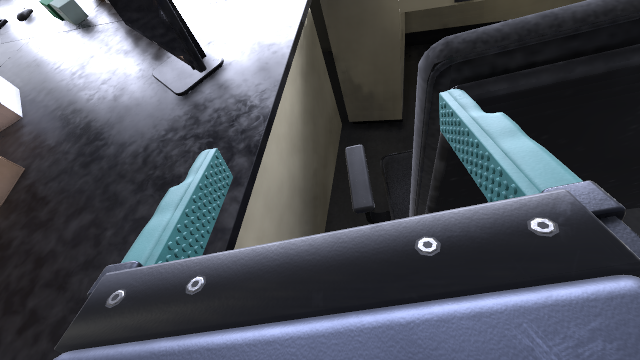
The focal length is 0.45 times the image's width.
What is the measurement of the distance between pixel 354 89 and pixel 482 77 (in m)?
1.34

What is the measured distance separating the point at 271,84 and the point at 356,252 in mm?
838

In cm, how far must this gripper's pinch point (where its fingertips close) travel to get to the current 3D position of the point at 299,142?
94.9

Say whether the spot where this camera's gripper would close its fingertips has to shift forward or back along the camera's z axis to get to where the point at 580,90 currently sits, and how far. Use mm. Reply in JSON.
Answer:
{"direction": "forward", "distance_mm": 82}

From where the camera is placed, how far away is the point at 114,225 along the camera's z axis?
2.306 feet

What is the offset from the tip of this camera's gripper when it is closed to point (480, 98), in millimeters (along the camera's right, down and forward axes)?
(122, -43, 81)

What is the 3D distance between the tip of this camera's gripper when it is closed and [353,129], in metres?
1.73

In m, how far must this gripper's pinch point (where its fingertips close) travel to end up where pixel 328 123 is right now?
1.34

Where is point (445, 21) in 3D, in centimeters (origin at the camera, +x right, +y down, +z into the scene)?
(81.6, -103.0, 193.9)

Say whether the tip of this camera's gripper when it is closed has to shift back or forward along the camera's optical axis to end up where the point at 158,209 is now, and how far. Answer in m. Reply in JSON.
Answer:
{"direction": "back", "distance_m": 0.031}

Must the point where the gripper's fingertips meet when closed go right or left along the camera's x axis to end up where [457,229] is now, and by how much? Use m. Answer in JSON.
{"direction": "right", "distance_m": 0.024}

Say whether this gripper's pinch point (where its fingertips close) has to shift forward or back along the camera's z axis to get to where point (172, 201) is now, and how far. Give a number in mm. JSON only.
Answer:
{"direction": "back", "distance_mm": 30}

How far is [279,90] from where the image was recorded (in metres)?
0.83

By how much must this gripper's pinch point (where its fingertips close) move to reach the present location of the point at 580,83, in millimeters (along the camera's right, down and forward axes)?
(194, -52, 75)

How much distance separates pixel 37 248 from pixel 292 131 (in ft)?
2.44

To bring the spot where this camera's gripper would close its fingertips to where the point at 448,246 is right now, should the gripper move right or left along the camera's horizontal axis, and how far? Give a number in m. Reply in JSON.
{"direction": "right", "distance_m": 0.021}

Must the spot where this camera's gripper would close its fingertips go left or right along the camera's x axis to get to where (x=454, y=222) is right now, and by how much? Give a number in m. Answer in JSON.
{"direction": "right", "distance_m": 0.024}

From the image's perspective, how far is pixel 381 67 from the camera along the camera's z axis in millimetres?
1394

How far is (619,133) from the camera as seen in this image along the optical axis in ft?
0.96

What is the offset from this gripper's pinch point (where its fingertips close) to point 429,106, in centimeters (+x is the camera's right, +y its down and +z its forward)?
(9.9, -4.8, 12.8)
